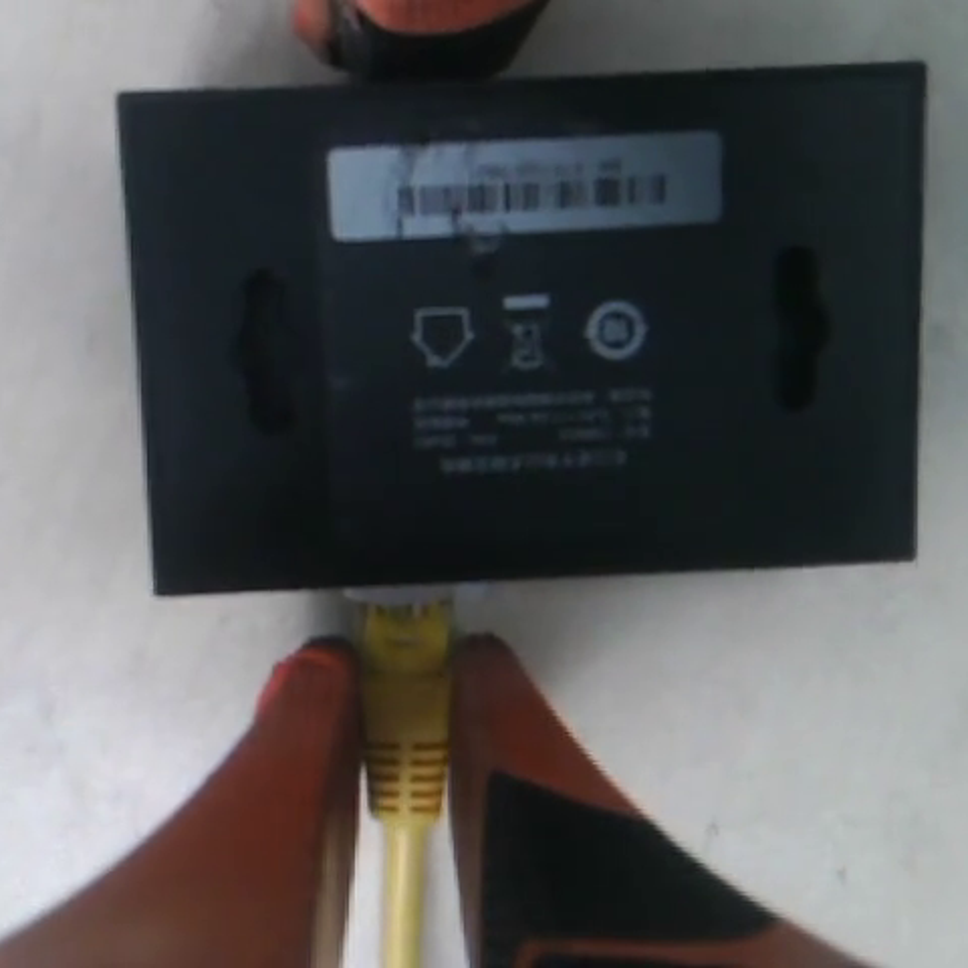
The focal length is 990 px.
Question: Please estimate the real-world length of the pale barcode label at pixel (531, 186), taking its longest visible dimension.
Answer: 3.5 cm

